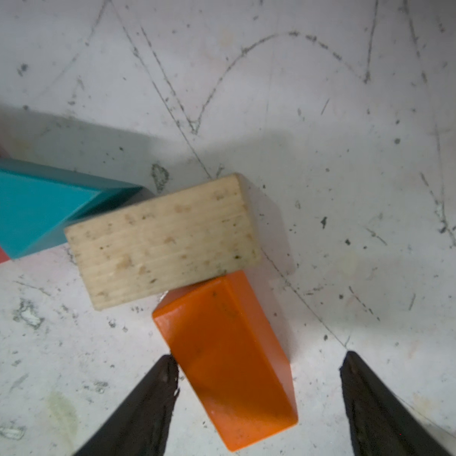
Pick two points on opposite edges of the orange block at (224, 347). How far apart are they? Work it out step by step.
Actual span ≈ 6.1 cm
Edges: (193, 285), (269, 436)
Span in pixels = sqrt((269 - 193)^2 + (436 - 285)^2) = 169 px
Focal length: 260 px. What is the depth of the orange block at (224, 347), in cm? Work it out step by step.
Depth = focal length * actual span / span in pixels = 260 * 6.1 / 169 = 9.4 cm
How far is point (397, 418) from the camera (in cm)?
6.4
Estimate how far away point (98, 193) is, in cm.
8.2
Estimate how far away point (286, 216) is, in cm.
11.2
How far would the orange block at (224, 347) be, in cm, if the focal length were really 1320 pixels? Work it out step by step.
Depth = focal length * actual span / span in pixels = 1320 * 6.1 / 169 = 47.6 cm
